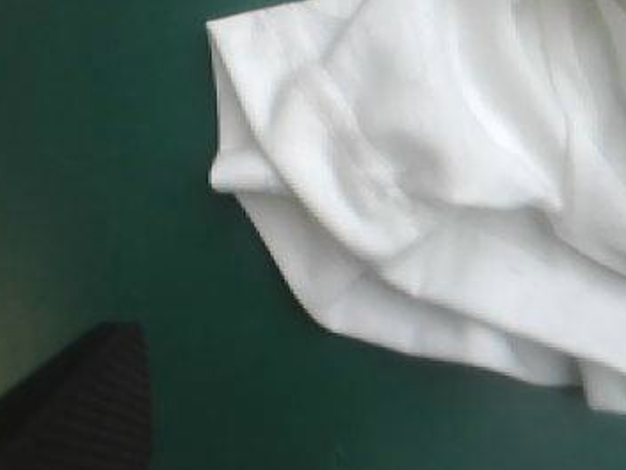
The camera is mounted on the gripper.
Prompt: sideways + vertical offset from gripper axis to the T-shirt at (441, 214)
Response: right: 1.1 centimeters, down: 2.8 centimeters

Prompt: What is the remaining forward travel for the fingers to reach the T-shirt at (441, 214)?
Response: 11.6 centimeters

